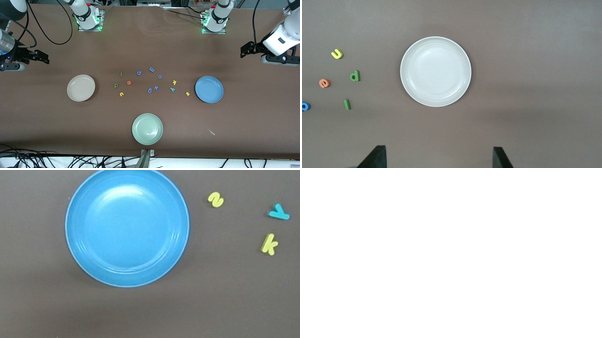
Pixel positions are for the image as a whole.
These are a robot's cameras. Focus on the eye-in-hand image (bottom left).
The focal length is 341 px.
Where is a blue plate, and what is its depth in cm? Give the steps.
Position in the image: (127, 224)
Edge pixels: (65, 226), (189, 226)
Span in the image = 189 − 65 = 124 px
True span ≈ 19.7 cm
Distance = focal length × true span / span in the image = 341 × 19.7 / 124 = 54.2 cm
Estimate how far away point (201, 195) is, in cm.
55.6
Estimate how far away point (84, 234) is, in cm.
55.2
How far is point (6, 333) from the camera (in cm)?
59.5
